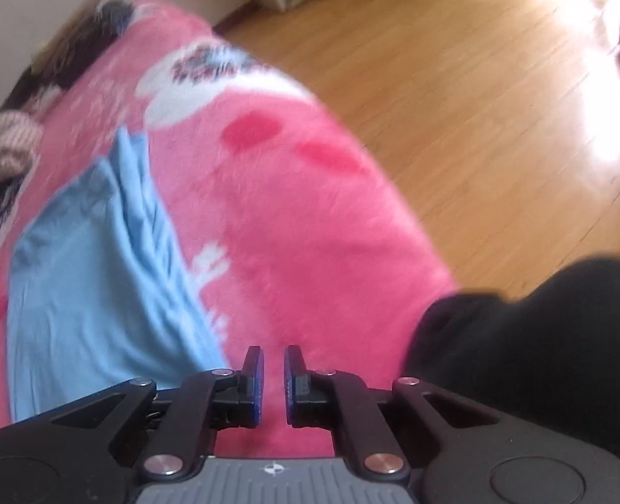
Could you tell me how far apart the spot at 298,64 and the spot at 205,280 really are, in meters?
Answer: 1.167 meters
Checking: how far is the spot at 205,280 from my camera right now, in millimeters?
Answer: 220 millimeters
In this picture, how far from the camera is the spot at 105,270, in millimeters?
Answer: 250 millimeters
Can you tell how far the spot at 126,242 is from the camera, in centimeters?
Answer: 24.8 centimeters
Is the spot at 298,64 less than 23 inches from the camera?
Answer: No
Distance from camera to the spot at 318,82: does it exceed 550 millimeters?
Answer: Yes
